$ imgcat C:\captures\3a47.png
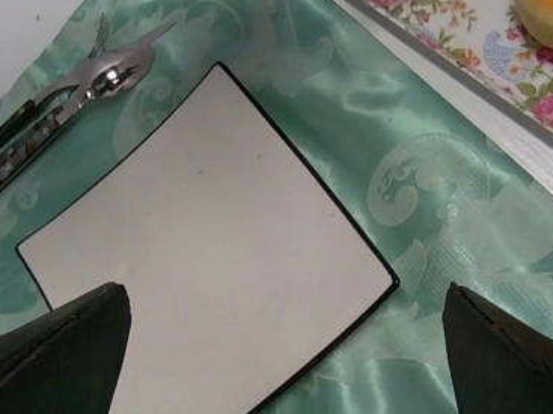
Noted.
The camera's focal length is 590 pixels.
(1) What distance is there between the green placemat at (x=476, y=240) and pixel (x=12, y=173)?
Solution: 38.2 cm
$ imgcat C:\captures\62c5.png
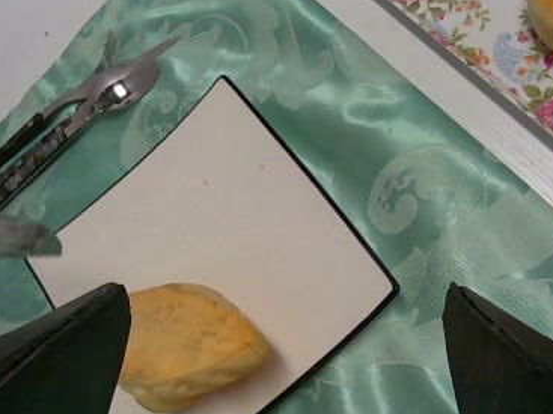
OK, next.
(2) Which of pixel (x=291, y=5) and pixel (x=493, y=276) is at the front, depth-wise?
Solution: Pixel (x=493, y=276)
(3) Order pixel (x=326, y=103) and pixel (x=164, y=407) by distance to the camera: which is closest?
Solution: Pixel (x=164, y=407)
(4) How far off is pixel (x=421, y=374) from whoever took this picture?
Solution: 33.8 cm
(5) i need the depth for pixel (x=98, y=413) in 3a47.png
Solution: 12.6 cm
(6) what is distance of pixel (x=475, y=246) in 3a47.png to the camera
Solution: 33.9 cm
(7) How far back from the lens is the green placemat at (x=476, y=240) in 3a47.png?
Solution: 33.9 cm
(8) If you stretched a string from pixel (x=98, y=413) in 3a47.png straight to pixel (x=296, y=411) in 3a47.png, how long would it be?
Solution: 24.7 cm
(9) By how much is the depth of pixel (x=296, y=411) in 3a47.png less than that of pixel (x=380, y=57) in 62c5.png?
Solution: 6.0 cm
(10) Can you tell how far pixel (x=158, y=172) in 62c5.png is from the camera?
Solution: 45.3 cm
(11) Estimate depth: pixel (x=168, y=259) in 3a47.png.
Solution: 41.4 cm
